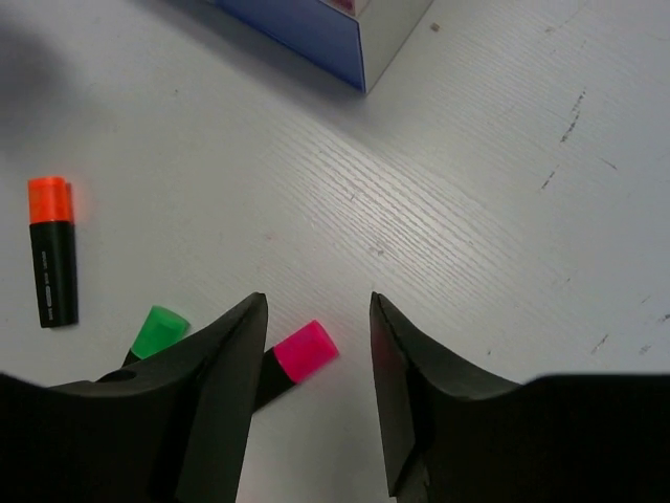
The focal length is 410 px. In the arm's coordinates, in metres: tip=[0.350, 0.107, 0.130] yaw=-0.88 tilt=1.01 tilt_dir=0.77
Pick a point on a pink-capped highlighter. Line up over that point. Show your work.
Pink-capped highlighter: at (289, 364)
Where the gripper would land: (345, 305)
Gap right in the picture ~ -0.033 m
Gap up in the picture ~ -0.036 m
Picture right, in the arm's axes = (cos(yaw), sin(yaw)) = (cos(-0.88), sin(-0.88)) = (0.637, -0.771)
Picture up, in the arm's axes = (-sin(yaw), cos(yaw)) = (0.771, 0.637)
Move = gap right * picture right + gap up * picture up = -0.033 * (0.637, -0.771) + (-0.036) * (0.771, 0.637) = (-0.049, 0.003) m
Goal = tip + move = (0.350, 0.107) + (-0.049, 0.003) = (0.301, 0.110) m
Length of the move = sqrt((-0.049)**2 + 0.003**2) = 0.049 m
Lined up before the move (within 0.02 m)? 0.049 >= 0.02, so no
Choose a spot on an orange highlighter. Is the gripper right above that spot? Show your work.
Orange highlighter: at (49, 194)
Where the gripper would land: (345, 305)
Gap right in the picture ~ -0.208 m
Gap up in the picture ~ 0.075 m
Picture right, in the arm's axes = (cos(yaw), sin(yaw)) = (cos(-0.88), sin(-0.88)) = (0.637, -0.771)
Picture up, in the arm's axes = (-sin(yaw), cos(yaw)) = (0.771, 0.637)
Move = gap right * picture right + gap up * picture up = -0.208 * (0.637, -0.771) + 0.075 * (0.771, 0.637) = (-0.075, 0.208) m
Goal = tip + move = (0.350, 0.107) + (-0.075, 0.208) = (0.275, 0.315) m
Length of the move = sqrt((-0.075)**2 + 0.208**2) = 0.221 m
Lined up (within 0.02 m)? 0.221 >= 0.02, so no
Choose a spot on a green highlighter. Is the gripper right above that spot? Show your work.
Green highlighter: at (163, 329)
Where the gripper would land: (345, 305)
Gap right in the picture ~ -0.116 m
Gap up in the picture ~ -0.017 m
Picture right, in the arm's axes = (cos(yaw), sin(yaw)) = (cos(-0.88), sin(-0.88)) = (0.637, -0.771)
Picture up, in the arm's axes = (-sin(yaw), cos(yaw)) = (0.771, 0.637)
Move = gap right * picture right + gap up * picture up = -0.116 * (0.637, -0.771) + (-0.017) * (0.771, 0.637) = (-0.087, 0.079) m
Goal = tip + move = (0.350, 0.107) + (-0.087, 0.079) = (0.263, 0.186) m
Length of the move = sqrt((-0.087)**2 + 0.079**2) = 0.118 m
Lined up (within 0.02 m)? 0.118 >= 0.02, so no
